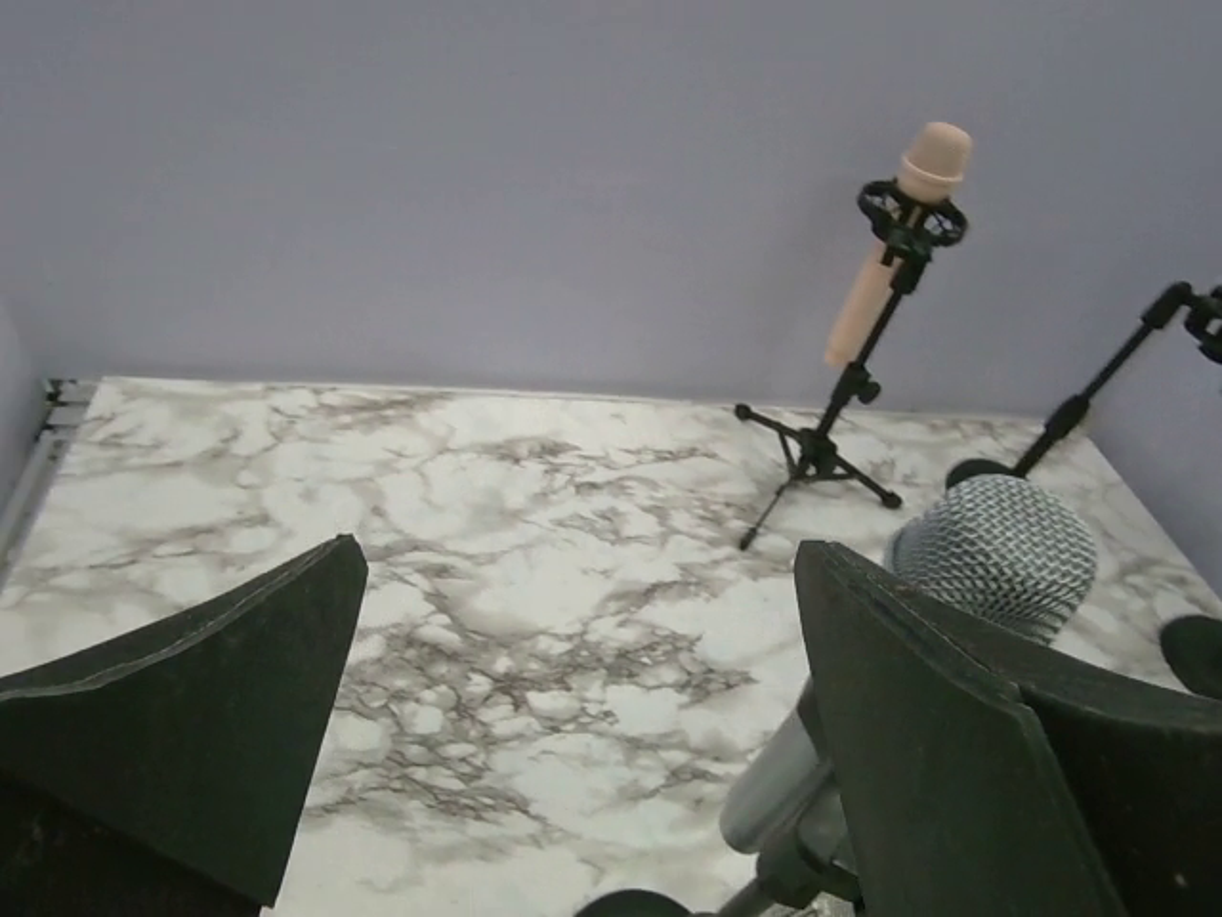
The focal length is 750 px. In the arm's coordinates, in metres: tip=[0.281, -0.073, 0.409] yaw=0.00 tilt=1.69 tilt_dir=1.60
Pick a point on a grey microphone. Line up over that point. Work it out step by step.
Grey microphone: pixel (999, 549)
Spot straight below the gripper: below the picture
Offset right in the picture ~ 0.104 m
Offset up in the picture ~ 0.024 m
Picture right, in the arm's axes = (cos(yaw), sin(yaw)) = (cos(0.00), sin(0.00)) = (1.000, 0.000)
Picture up, in the arm's axes = (-sin(yaw), cos(yaw)) = (0.000, 1.000)
Move = offset right * picture right + offset up * picture up = 0.104 * (1.000, 0.000) + 0.024 * (0.000, 1.000) = (0.104, 0.024) m
Target = tip + move = (0.281, -0.073) + (0.104, 0.024) = (0.385, -0.049) m
Distance to move = sqrt(0.104**2 + 0.024**2) = 0.107 m
Lined up before moving (within 0.02 m)? 0.107 >= 0.02, so no
